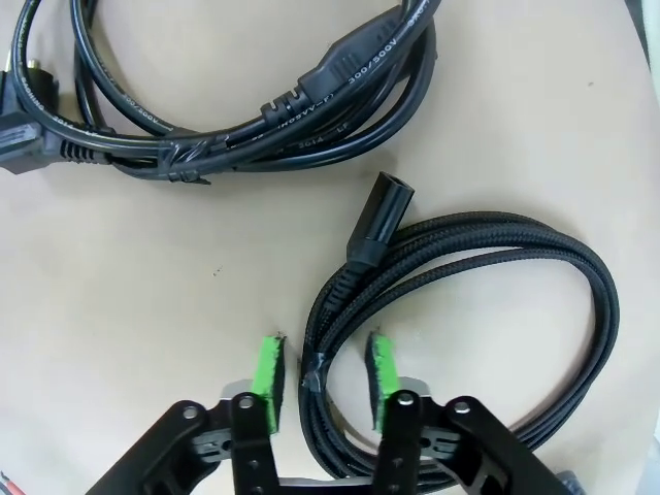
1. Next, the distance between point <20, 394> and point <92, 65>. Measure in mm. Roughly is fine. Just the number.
221
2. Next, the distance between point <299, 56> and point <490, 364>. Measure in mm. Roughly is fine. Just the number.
160
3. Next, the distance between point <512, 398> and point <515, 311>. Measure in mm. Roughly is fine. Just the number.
57
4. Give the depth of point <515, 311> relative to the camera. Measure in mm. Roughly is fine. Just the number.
156
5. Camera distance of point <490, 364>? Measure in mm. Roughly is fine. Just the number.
166
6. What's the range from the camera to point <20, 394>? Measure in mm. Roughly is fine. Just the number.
180
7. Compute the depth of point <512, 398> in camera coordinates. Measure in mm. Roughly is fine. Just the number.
175
